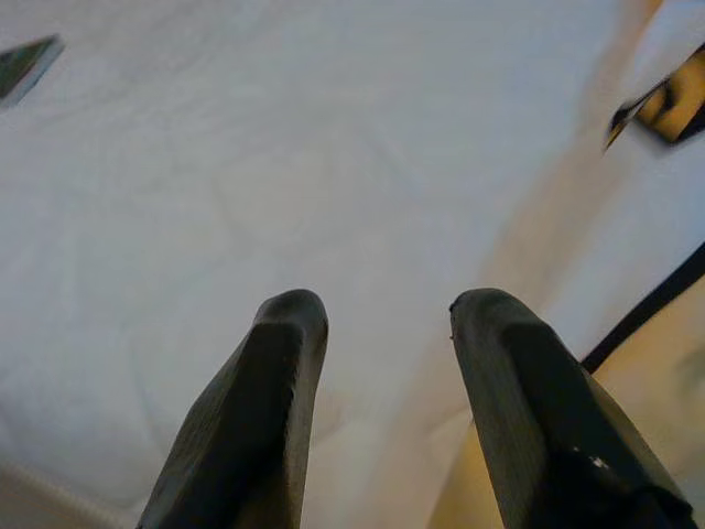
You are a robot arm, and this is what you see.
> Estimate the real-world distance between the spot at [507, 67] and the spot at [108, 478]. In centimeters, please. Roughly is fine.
Around 35 cm.
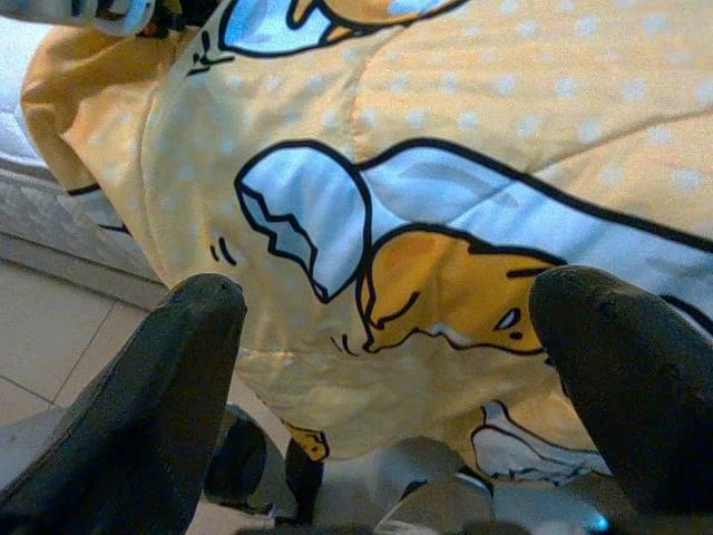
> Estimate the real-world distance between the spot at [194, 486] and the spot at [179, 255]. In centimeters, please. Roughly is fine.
Around 31 cm.
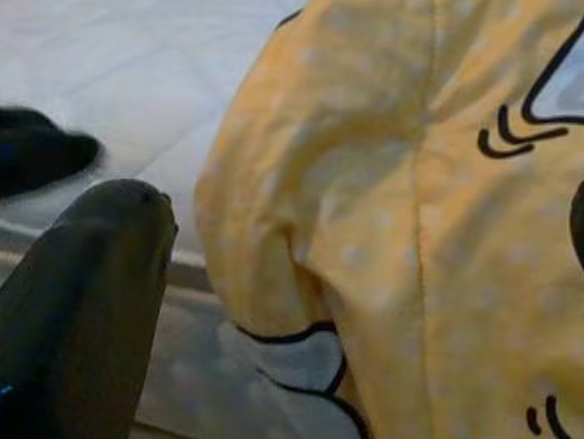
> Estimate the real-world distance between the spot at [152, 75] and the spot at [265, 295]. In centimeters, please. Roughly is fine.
Around 24 cm.
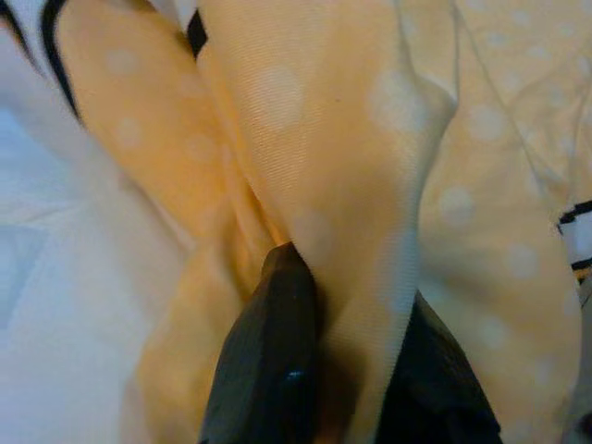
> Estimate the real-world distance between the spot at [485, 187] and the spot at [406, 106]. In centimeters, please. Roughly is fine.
Around 5 cm.
